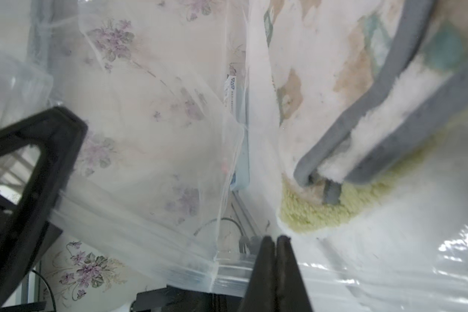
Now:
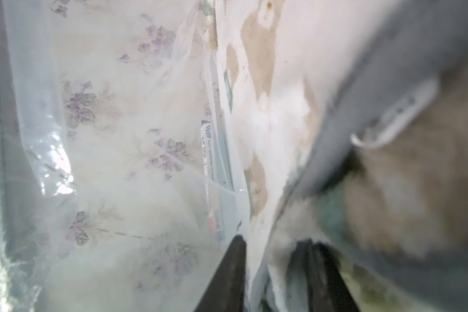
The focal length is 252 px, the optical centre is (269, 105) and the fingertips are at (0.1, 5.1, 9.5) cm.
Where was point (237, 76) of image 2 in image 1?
[282, 8]
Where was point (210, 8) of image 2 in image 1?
out of view
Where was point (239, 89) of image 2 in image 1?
[281, 20]
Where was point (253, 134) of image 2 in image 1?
[292, 52]
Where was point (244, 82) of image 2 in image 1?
[289, 11]
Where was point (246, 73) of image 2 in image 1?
[293, 1]
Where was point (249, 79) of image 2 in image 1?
[295, 6]
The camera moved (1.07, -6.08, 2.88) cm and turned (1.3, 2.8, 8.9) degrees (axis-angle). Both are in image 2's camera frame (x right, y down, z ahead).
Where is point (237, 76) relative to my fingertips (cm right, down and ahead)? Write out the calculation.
Same point in image 1: (282, 8)
Lens distortion: small, but non-square pixels can throw off triangulation
Depth: about 18.1 cm
Right of the camera = (x - centre x) * depth / focal length = (237 - 269) * 18.1 / 252 = -2.3 cm
Down from the camera = (y - centre y) * depth / focal length = (76 - 105) * 18.1 / 252 = -2.1 cm
Offset = (right, down, depth) - fingertips = (-2.3, -2.1, 18.1) - (0.1, 5.1, 9.5) = (-2.4, -7.2, 8.6) cm
Would the fingertips close on that exact spot? no
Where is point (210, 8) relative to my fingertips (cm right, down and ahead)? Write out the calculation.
Same point in image 1: out of view, so can't triangulate
Depth: about 28.2 cm
Right of the camera: about -6.7 cm
Down from the camera: about -10.1 cm
Offset = (right, down, depth) - fingertips = (-6.7, -10.1, 28.2) - (0.1, 5.1, 9.5) = (-6.8, -15.2, 18.7) cm
Would the fingertips close on that exact spot? no
